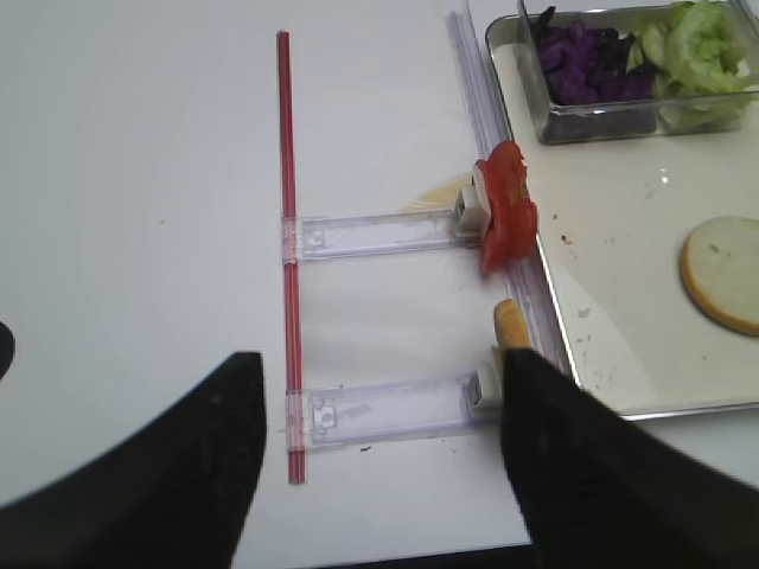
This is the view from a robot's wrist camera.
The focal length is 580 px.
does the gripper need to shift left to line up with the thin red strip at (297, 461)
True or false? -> True.
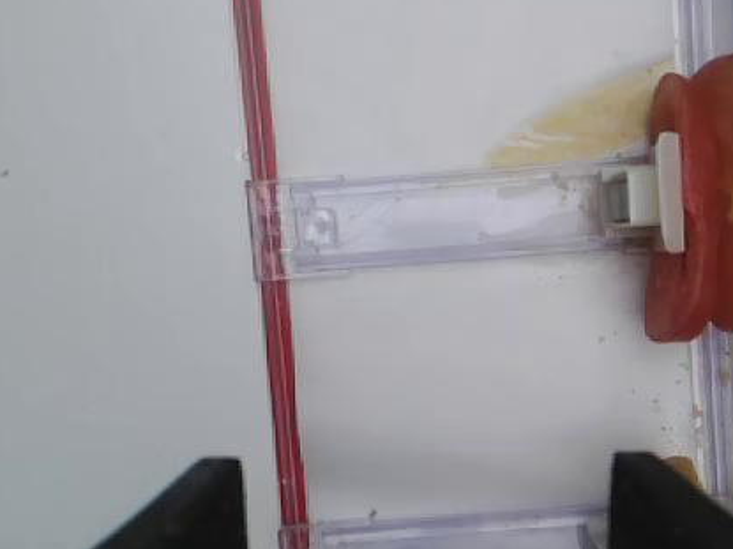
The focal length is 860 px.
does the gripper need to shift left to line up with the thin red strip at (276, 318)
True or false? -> True.
